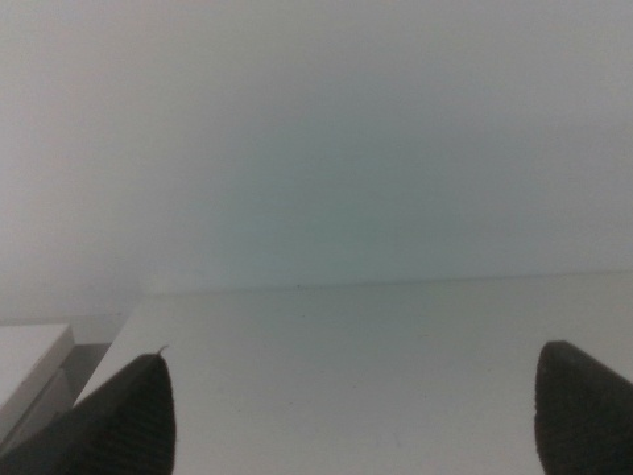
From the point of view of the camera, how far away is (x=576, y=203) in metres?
0.628

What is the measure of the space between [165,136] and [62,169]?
0.113 m

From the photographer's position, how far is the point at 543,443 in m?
0.114

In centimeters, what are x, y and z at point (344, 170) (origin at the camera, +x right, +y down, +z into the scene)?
(3.0, -7.0, 62.1)

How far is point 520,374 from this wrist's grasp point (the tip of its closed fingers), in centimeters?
40.3

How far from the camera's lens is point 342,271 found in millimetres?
665

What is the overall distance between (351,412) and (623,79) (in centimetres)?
41.8

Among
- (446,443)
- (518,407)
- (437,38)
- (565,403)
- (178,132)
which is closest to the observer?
(565,403)

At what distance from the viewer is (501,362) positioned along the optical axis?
0.499 m

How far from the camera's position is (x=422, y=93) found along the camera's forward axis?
58.9cm

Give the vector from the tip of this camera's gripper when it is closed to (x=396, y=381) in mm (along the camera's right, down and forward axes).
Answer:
(56, 89, 368)

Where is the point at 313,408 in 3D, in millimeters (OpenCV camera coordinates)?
(-2, 133, 463)

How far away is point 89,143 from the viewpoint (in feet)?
2.020

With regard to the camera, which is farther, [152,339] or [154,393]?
[152,339]

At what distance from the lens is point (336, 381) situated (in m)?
0.493

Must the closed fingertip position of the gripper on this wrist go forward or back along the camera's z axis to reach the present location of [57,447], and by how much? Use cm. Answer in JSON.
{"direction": "back", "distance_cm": 3.5}

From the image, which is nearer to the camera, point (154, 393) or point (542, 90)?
point (154, 393)

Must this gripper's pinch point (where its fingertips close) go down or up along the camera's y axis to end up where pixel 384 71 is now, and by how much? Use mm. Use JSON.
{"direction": "up", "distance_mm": 191}

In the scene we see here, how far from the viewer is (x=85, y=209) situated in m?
0.643

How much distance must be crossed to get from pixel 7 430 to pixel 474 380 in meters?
0.377

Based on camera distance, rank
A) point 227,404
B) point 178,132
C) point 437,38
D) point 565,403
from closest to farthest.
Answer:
1. point 565,403
2. point 227,404
3. point 437,38
4. point 178,132

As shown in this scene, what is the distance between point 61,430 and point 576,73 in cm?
60.0

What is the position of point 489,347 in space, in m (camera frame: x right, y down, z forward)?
(0.153, 0.097, 0.521)

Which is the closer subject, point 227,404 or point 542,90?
point 227,404

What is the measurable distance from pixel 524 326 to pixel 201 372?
11.69 inches

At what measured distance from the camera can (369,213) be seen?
0.638 meters

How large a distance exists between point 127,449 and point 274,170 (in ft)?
1.758
